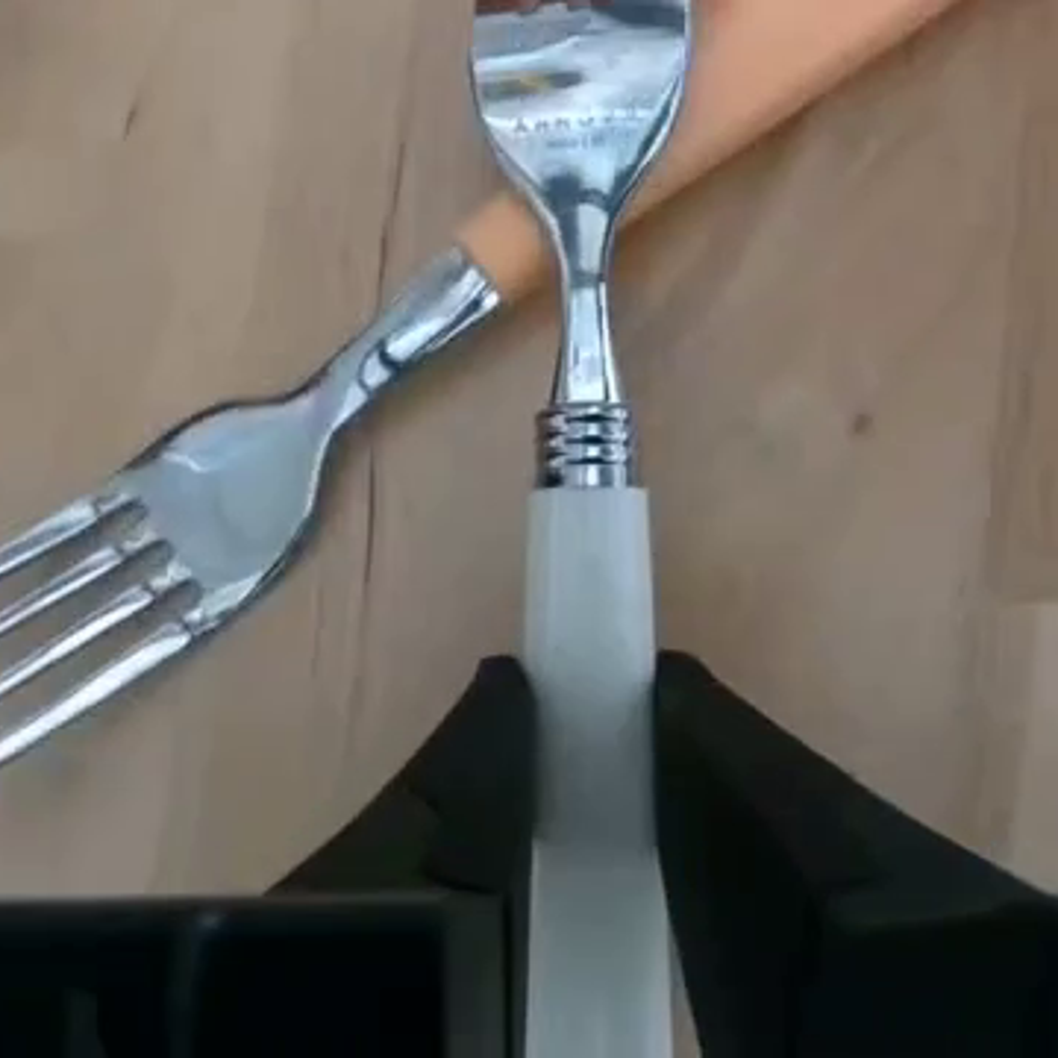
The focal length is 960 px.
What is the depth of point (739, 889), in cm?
7.8
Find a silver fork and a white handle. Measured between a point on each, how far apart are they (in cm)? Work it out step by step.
Silver fork: pixel (189, 527), depth: about 10.8 cm
White handle: pixel (595, 921), depth: about 9.5 cm
Difference across the image: about 5.9 cm
Depth difference = 10.8 - 9.5 = 1.3 cm
Straight-line distance = sqrt(difference across the image^2 + depth difference^2) = sqrt(5.9^2 + 1.3^2) = 6.0 cm
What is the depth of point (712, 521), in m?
0.103
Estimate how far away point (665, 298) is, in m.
0.107
